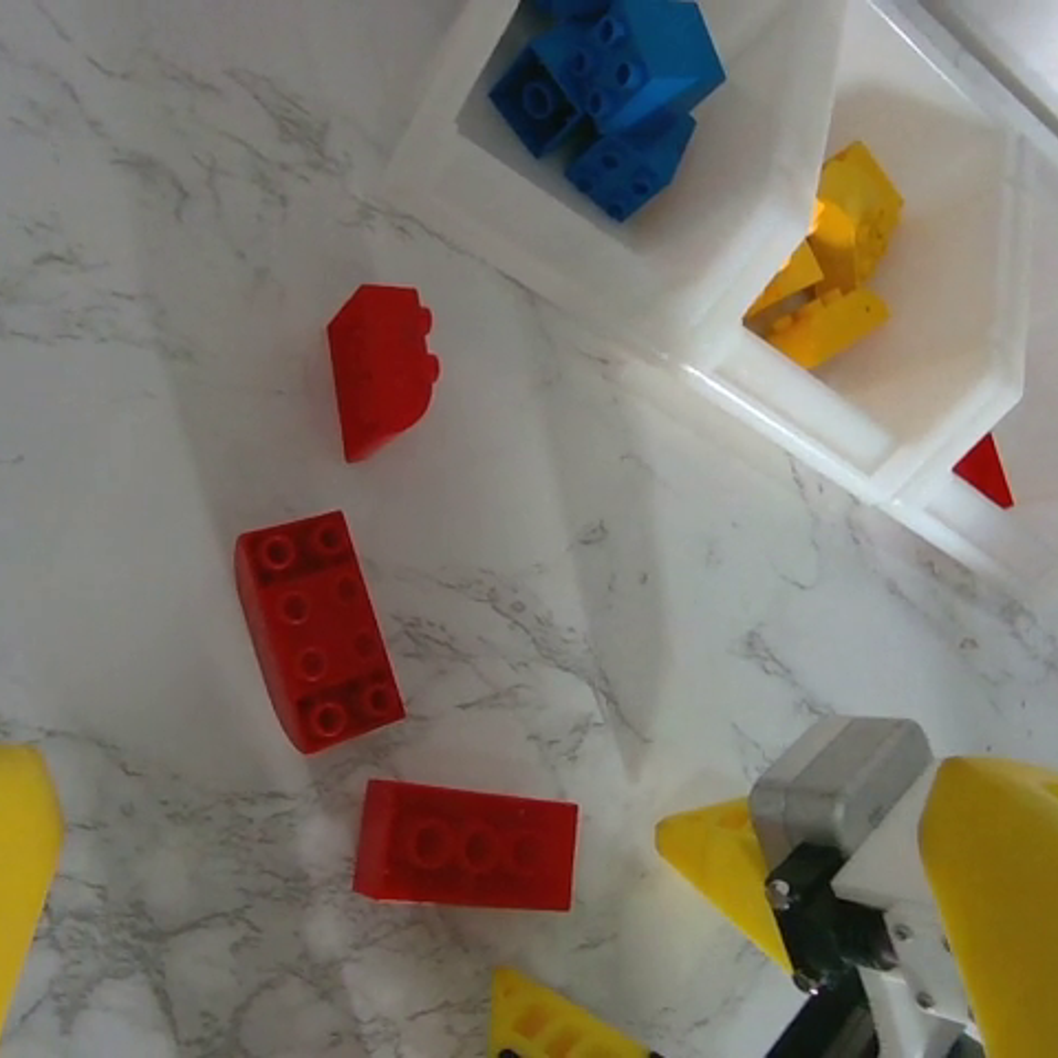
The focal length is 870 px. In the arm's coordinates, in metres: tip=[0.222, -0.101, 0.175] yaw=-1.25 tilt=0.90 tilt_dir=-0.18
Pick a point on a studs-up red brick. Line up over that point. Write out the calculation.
Studs-up red brick: pixel (309, 611)
Spot straight below the gripper: (176, 758)
Gap right in the image ≈ 0.027 m
Gap up in the image ≈ 0.041 m
Image right, in the arm's axes = (cos(yaw), sin(yaw)) = (cos(-1.25), sin(-1.25)) = (0.315, -0.949)
Image up, in the arm's axes = (-sin(yaw), cos(yaw)) = (0.949, 0.315)
Move = gap right × image right + gap up × image up = 0.027 × (0.315, -0.949) + 0.041 × (0.949, 0.315) = (0.047, -0.013) m
New position = tip + move = (0.222, -0.101) + (0.047, -0.013) = (0.269, -0.114) m
Length of the move = √(0.047² + (-0.013)²) = 0.049 m
Already lined up (within 0.02 m)? 0.049 ≥ 0.02, so no
